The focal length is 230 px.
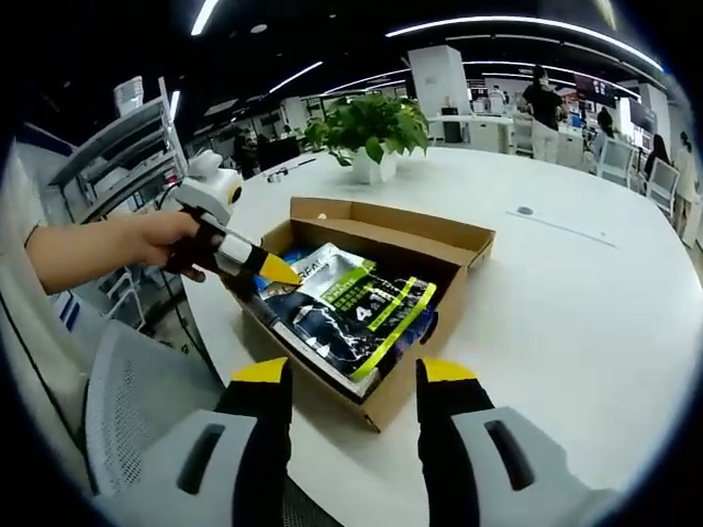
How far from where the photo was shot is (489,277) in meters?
0.291

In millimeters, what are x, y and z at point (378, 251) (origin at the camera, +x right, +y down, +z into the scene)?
(30, -9, 273)

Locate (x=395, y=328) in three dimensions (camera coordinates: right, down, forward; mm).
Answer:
(36, 58, 186)

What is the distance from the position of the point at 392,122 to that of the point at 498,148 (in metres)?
2.683

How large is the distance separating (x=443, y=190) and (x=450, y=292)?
1.518ft

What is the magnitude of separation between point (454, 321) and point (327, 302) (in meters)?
0.134

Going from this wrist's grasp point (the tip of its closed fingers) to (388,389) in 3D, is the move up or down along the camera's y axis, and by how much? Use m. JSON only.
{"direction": "down", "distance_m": 0.032}

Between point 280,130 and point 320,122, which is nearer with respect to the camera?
point 320,122

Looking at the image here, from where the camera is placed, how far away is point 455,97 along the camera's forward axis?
3.920 metres

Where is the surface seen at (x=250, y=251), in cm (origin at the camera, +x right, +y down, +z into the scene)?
(-10.7, -0.8, 22.8)

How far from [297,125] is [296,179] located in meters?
5.792

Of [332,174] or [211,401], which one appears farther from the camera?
[332,174]

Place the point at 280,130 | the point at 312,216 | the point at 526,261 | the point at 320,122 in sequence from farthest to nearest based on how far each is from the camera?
the point at 280,130
the point at 320,122
the point at 312,216
the point at 526,261

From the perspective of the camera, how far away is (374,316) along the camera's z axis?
0.203m

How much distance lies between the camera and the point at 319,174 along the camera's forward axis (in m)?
0.989

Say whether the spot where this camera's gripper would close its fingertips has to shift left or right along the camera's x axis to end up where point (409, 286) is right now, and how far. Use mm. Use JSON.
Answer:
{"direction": "right", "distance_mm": 43}

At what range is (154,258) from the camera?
206 mm

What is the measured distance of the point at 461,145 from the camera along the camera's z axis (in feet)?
12.877

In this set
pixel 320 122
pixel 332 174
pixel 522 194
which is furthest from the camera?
pixel 332 174

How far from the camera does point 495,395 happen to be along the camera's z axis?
0.541 feet

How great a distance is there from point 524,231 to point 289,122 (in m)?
6.690

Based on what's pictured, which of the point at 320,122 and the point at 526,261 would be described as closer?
the point at 526,261

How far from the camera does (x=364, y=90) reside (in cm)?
508.2

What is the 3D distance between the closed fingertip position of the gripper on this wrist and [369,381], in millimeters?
49

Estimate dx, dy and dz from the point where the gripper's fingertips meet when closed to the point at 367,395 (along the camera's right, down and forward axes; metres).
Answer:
(0.000, 0.048, 0.026)

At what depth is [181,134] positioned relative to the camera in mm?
4279

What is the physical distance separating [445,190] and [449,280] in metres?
0.425
